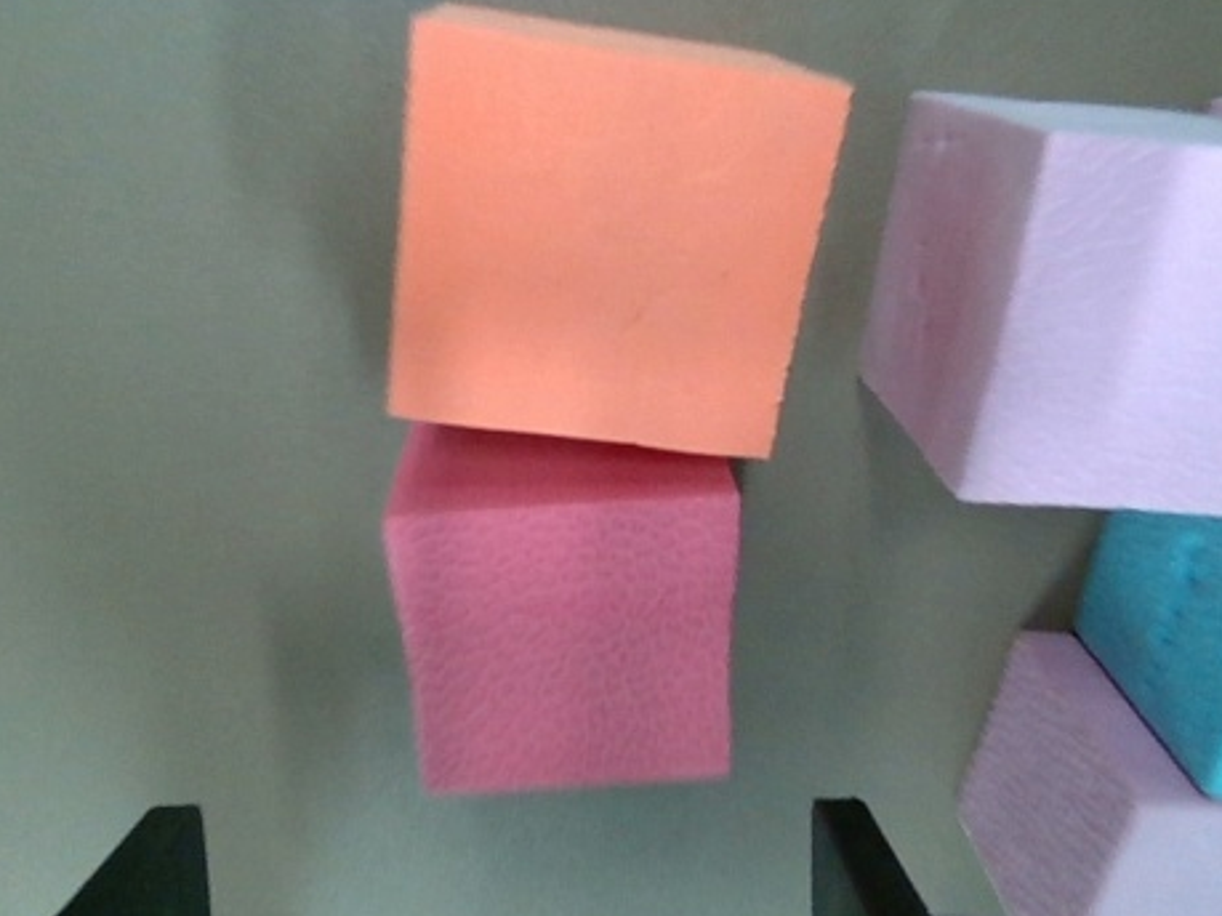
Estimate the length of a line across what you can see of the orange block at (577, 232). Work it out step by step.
Physical size: about 5.9 cm
Edges: (403, 208), (806, 265)
Apparent size = sqrt((806 - 403)^2 + (265 - 208)^2) = 407 px
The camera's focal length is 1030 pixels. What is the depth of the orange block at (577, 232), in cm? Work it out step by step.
Depth = focal length * physical size / apparent size = 1030 * 5.9 / 407 = 14.9 cm
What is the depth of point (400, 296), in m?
0.150
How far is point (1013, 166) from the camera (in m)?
0.156
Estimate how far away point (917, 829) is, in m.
0.284
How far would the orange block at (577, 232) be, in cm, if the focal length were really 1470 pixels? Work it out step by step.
Depth = focal length * physical size / apparent size = 1470 * 5.9 / 407 = 21.3 cm
